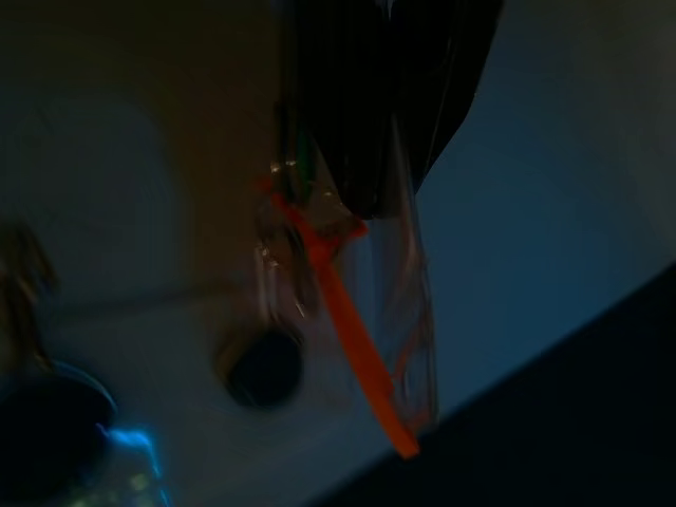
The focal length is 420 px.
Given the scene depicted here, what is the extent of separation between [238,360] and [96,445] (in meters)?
0.039

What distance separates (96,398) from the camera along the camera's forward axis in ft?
0.323

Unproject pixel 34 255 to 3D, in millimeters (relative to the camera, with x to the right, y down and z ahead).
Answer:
(-66, -1, 90)

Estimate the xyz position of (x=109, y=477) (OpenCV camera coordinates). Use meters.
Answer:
(-0.055, 0.052, 0.100)

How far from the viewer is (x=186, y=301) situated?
0.112 meters

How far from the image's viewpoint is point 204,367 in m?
0.115

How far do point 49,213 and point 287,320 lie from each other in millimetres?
66

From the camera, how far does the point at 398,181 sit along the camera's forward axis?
0.271 feet

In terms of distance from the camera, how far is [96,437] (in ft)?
0.322

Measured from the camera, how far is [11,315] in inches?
3.45

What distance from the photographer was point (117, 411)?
0.102 m

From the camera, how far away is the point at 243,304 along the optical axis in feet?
0.394

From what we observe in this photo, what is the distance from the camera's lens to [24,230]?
89 mm

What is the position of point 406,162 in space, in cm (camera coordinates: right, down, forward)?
(1.3, -1.9, 7.9)

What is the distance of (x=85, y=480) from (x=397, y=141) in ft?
0.337
